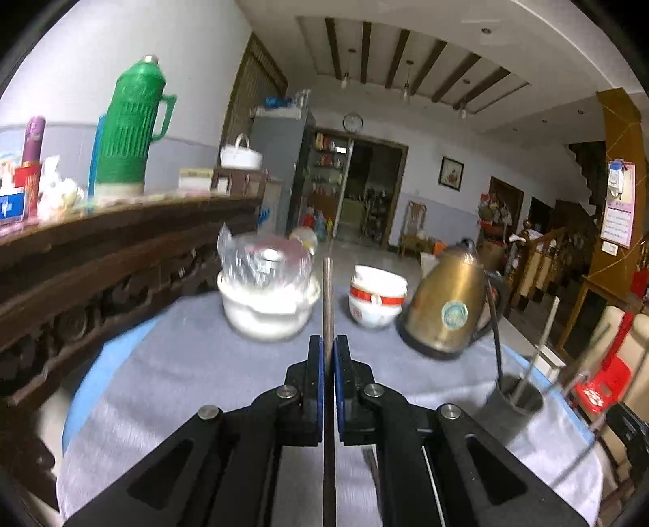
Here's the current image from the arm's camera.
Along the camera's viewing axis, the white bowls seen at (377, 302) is 46 cm out.
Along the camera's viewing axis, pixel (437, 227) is 432 cm out.
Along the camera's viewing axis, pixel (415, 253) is 431 cm out.
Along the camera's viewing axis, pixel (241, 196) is 70 cm out.
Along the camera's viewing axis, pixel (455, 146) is 376 cm out.
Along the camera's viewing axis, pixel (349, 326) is 50 cm out.
